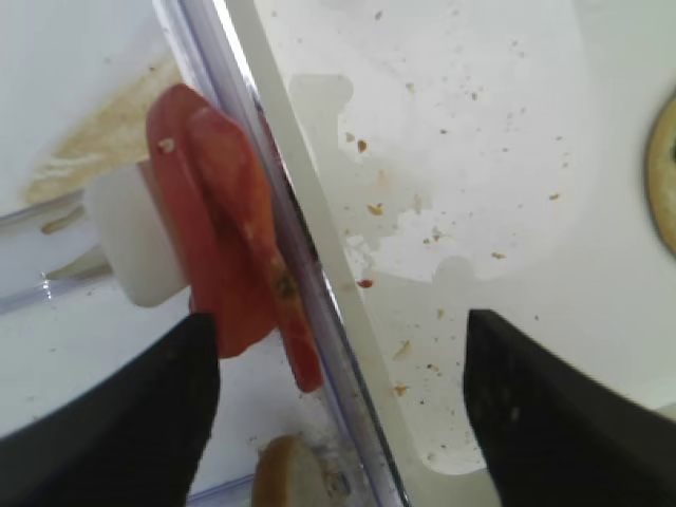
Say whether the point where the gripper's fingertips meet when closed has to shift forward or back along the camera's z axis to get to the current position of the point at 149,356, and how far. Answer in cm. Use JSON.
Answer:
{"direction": "back", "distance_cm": 2.6}

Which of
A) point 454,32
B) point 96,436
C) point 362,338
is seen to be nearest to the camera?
point 96,436

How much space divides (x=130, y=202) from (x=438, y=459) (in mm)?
168

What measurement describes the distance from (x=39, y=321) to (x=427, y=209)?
0.16 metres

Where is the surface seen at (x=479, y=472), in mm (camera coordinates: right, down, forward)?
(61, 106, 227)

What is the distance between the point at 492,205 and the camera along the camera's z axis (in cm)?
20.1

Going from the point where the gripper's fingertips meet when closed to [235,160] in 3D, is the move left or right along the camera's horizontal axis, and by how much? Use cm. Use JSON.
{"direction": "left", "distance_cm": 2.7}

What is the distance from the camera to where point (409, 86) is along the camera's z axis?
0.19 metres

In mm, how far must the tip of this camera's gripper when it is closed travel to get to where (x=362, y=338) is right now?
91

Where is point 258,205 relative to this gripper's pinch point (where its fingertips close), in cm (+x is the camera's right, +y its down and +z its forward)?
(-2.2, -3.4, 1.2)

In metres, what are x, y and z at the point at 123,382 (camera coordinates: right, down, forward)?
(-0.035, 0.025, 0.085)

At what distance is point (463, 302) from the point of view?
20.9cm

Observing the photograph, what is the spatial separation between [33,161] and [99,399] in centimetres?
14.0

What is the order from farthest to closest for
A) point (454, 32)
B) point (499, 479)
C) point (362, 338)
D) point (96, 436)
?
1. point (362, 338)
2. point (454, 32)
3. point (499, 479)
4. point (96, 436)

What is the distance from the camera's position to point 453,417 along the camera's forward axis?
0.22 meters

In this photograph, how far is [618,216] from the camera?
0.20 metres

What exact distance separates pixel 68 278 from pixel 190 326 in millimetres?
116

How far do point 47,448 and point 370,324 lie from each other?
152mm

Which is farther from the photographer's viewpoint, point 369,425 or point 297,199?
point 369,425

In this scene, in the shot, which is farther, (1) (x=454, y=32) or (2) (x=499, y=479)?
(1) (x=454, y=32)

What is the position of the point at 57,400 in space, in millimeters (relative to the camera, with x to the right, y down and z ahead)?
(-113, 69, 209)

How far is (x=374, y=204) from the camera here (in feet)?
0.65

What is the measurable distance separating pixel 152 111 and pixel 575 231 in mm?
160

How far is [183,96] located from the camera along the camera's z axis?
15.2cm

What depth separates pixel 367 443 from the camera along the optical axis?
22.0 cm

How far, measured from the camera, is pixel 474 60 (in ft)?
0.62

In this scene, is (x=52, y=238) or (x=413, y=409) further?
(x=413, y=409)
